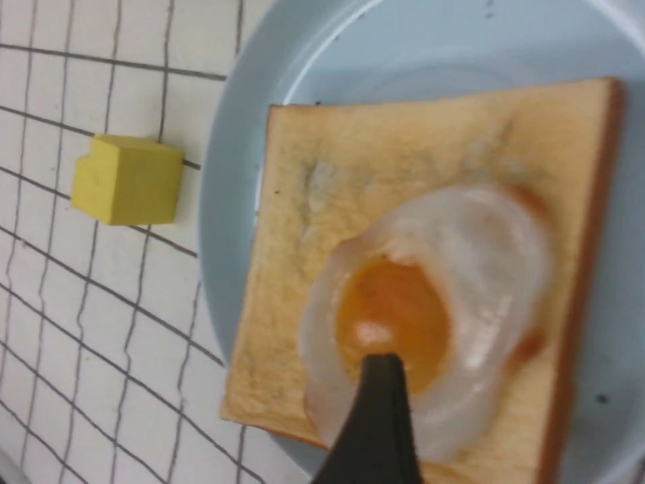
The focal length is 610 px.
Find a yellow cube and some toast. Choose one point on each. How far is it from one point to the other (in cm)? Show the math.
Yellow cube: at (131, 169), depth ≈ 27.1 cm
Toast: at (358, 156), depth ≈ 19.7 cm
Offset in the image plane ≈ 9.5 cm
Depth offset = 27.1 − 19.7 = 7.4 cm
Total distance = √(offset in the image plane² + depth offset²) = √(9.5² + 7.4²) = 12.0 cm
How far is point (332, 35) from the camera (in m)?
0.221
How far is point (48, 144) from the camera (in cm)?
37.4
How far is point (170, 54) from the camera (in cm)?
29.0
